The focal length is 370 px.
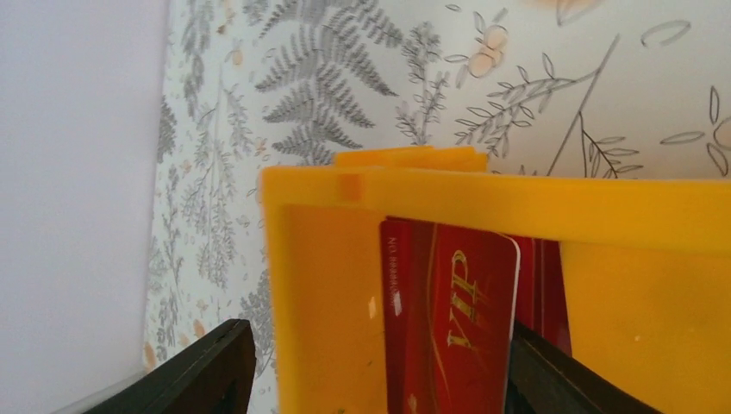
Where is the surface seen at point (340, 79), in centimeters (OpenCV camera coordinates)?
(-1.3, -6.2, 18.4)

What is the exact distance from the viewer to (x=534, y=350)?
0.078m

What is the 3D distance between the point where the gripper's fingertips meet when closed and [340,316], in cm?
2.9

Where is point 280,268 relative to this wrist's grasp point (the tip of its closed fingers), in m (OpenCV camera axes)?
(-0.027, -0.017, 0.011)

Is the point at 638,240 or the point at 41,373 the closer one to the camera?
the point at 638,240

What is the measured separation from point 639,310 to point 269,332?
214 mm

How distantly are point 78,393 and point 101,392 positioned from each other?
0.023 m

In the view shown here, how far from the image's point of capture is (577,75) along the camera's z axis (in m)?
0.121

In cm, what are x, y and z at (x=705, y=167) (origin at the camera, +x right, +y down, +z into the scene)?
(9.7, -1.1, 10.5)

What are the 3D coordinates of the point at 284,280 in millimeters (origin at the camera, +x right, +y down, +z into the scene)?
(-24, 21, 107)

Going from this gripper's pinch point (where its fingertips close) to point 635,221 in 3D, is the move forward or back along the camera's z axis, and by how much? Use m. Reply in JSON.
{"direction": "back", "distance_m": 0.041}

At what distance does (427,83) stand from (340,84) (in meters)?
0.049

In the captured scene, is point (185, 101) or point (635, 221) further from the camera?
point (185, 101)

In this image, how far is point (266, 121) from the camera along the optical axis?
0.223 meters

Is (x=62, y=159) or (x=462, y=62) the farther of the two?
(x=62, y=159)

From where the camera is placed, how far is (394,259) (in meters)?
0.135

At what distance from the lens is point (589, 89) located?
0.120 meters

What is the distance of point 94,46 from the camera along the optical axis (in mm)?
258

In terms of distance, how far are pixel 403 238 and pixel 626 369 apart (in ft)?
0.281

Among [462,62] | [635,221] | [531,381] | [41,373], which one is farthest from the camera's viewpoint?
[41,373]

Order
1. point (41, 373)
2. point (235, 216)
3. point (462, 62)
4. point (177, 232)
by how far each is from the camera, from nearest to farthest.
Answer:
point (462, 62)
point (235, 216)
point (177, 232)
point (41, 373)

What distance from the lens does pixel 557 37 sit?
0.123 meters

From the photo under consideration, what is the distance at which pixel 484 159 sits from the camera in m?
0.140

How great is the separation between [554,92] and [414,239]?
2.72 inches

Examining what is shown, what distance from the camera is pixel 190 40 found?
26.4 cm

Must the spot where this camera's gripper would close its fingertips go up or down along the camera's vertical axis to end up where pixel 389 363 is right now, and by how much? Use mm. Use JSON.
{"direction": "down", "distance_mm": 26}

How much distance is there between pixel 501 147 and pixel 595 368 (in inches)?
3.32
